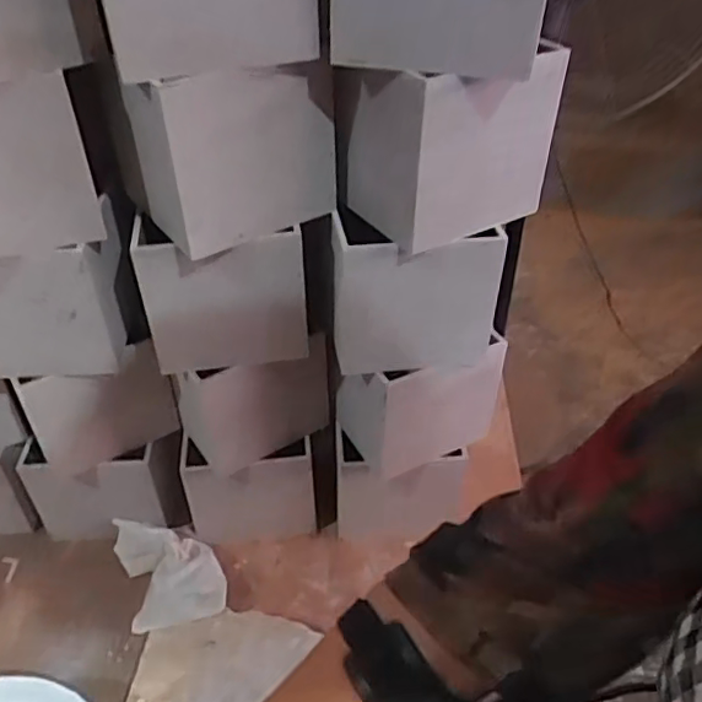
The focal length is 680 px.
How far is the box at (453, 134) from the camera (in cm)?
44.1
